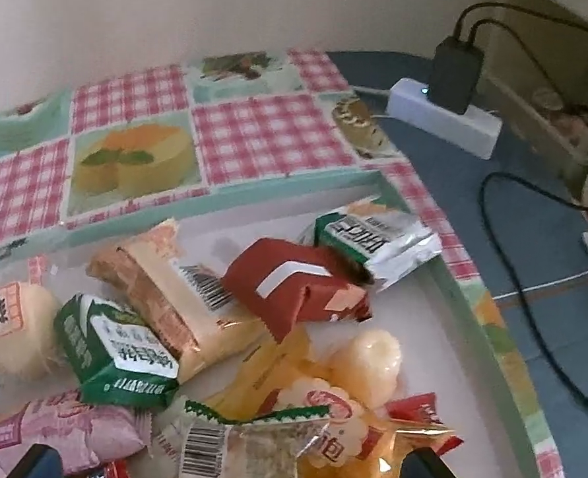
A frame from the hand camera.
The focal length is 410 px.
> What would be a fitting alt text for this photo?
Assorted wrapped snacks in a white tray on a pink checked tablecloth, with a power strip behind.
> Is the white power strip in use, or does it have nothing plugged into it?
It is in use, with a black plug or adapter in it.
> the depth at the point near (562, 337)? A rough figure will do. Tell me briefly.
The depth of the point near (562, 337) is 237 mm.
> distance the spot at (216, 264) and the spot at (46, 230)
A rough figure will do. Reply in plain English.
Straight-line distance, the spot at (216, 264) to the spot at (46, 230): 146 mm.
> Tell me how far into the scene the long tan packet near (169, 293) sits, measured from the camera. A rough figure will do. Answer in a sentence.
The long tan packet near (169, 293) is at a depth of 194 mm.
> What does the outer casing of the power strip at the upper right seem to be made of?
It seems to be made of white plastic.
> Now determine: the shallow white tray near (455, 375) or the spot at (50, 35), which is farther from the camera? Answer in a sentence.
For the shallow white tray near (455, 375) versus the spot at (50, 35), the deeper object is the spot at (50, 35).
